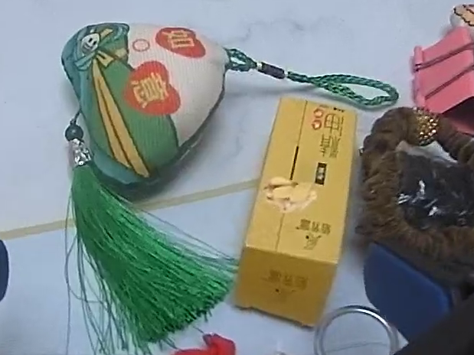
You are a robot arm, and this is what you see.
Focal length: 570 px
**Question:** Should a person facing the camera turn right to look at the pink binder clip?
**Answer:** no

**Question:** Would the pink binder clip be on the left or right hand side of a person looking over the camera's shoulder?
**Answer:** right

